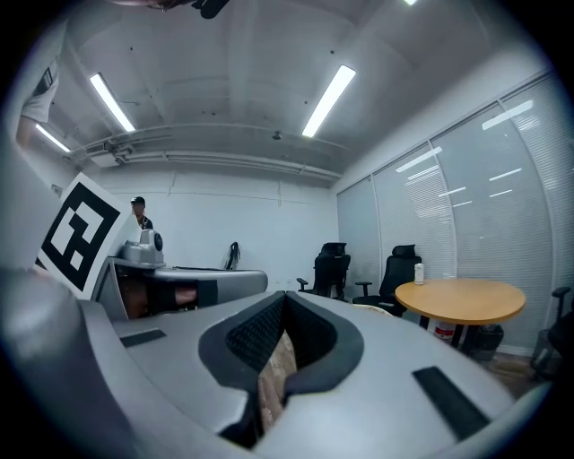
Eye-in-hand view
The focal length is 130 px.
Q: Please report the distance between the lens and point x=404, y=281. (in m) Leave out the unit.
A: 1.21
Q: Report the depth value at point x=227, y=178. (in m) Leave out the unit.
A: 2.75
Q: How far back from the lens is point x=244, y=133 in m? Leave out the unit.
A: 2.51
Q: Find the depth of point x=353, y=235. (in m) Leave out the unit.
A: 2.49
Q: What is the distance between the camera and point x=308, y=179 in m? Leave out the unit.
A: 3.25
